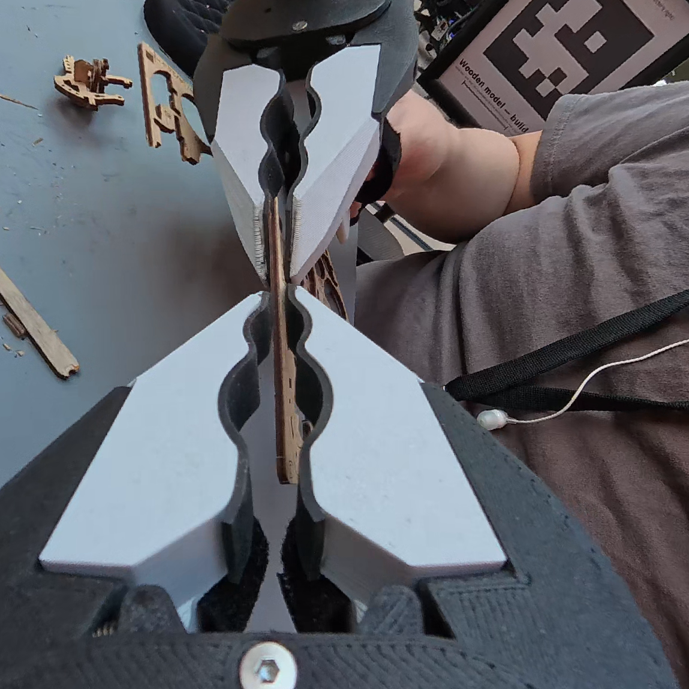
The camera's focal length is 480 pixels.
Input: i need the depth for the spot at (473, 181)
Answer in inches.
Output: Approximately 14.2 in.
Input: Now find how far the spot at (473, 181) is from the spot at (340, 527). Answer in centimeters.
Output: ~33.5 cm
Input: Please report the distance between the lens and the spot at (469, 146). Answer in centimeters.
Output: Around 35.0 cm.
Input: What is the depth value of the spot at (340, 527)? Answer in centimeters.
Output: 7.0 cm from the camera.
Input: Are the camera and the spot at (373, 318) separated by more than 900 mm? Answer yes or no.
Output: no
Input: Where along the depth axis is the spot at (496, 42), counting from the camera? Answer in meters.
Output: Roughly 0.749 m.
